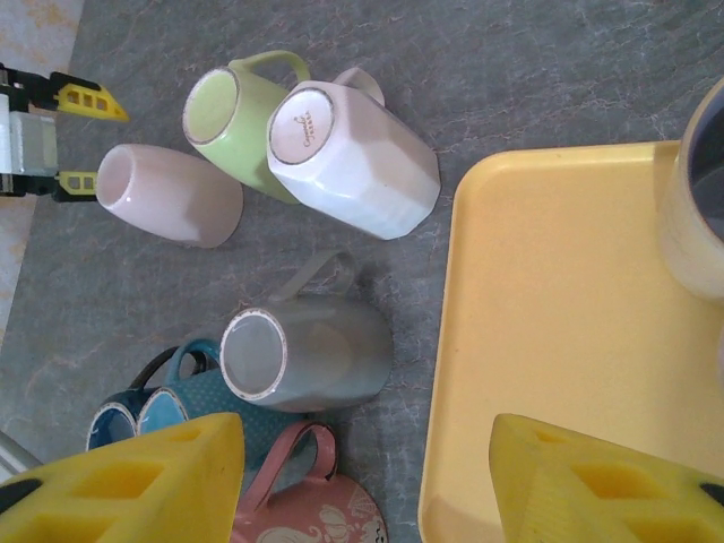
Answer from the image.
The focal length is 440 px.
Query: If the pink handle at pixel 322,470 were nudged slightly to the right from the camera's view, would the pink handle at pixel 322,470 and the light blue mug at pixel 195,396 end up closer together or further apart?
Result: Further apart.
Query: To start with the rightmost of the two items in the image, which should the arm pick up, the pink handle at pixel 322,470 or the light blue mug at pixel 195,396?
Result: The pink handle.
